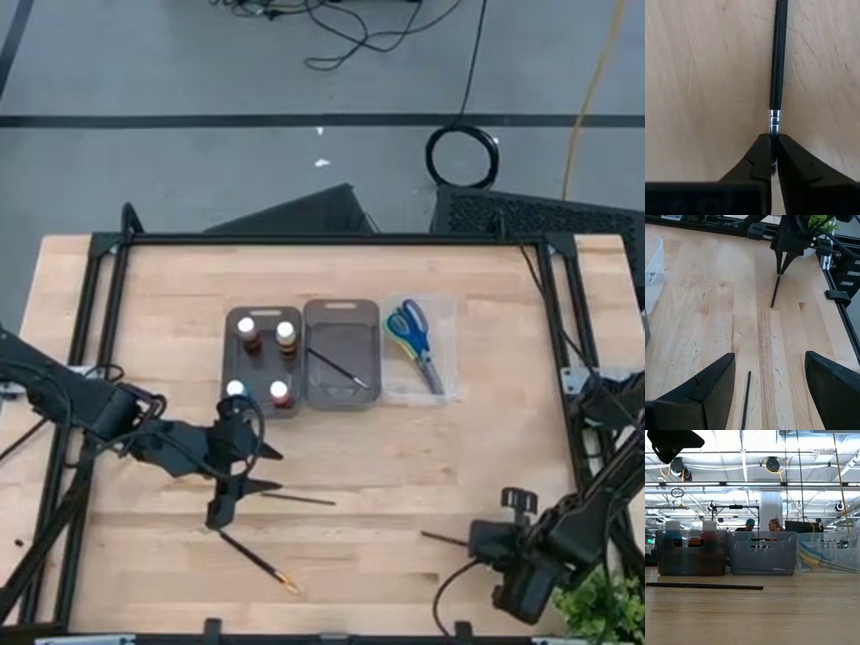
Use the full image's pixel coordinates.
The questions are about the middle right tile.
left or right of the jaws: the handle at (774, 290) Going by the photo, right.
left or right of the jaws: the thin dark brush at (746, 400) Going by the photo, left.
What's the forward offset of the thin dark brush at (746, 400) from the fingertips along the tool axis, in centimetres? The thin dark brush at (746, 400): 12.4 cm.
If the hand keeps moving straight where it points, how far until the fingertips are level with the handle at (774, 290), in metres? About 0.334 m.
